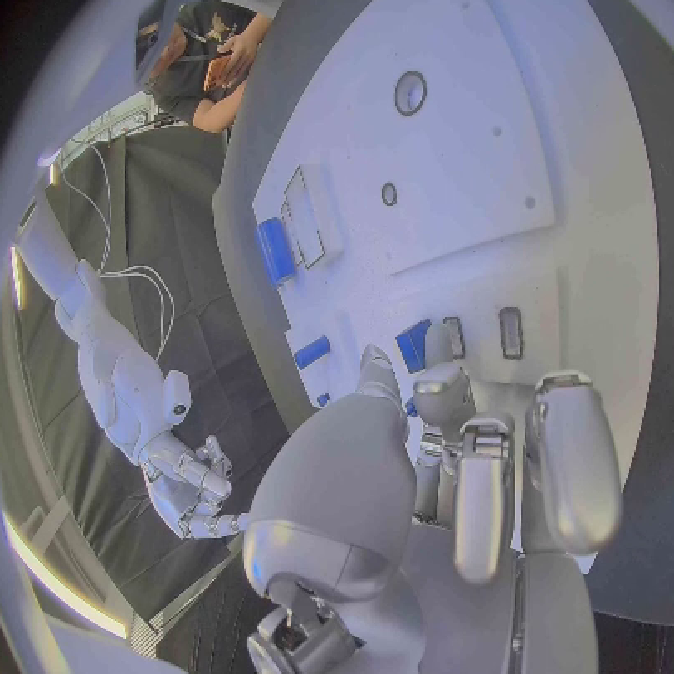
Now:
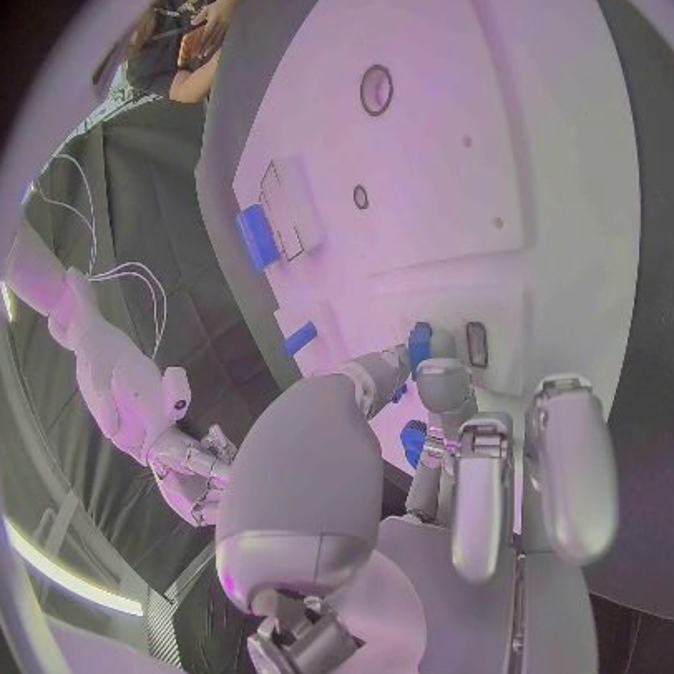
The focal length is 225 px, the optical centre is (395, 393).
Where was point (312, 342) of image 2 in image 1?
[324, 358]
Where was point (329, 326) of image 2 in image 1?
[344, 338]
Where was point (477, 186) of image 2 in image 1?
[508, 170]
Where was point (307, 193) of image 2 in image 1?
[332, 198]
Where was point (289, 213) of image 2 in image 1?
[313, 216]
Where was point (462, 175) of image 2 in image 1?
[493, 161]
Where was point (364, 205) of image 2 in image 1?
[392, 201]
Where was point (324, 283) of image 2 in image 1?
[342, 292]
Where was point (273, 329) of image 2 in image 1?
[281, 352]
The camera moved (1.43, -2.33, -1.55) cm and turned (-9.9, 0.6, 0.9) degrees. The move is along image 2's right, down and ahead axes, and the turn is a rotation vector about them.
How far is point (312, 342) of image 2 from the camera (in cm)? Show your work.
Match in image 1: (324, 358)
Lens distortion: too large to triangulate
Depth: about 26.1 cm
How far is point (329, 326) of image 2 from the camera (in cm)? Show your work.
Match in image 1: (344, 338)
Lens distortion: too large to triangulate
Depth: about 21.7 cm
